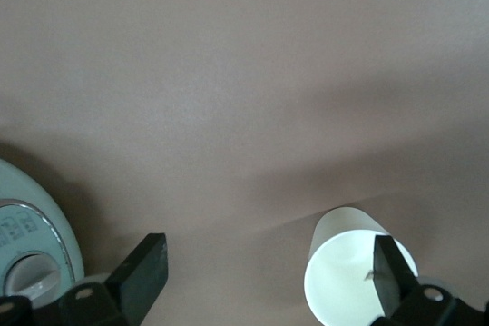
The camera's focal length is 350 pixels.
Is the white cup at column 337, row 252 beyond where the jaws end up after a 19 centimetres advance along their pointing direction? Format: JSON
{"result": false}
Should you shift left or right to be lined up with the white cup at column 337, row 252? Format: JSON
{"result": "right"}
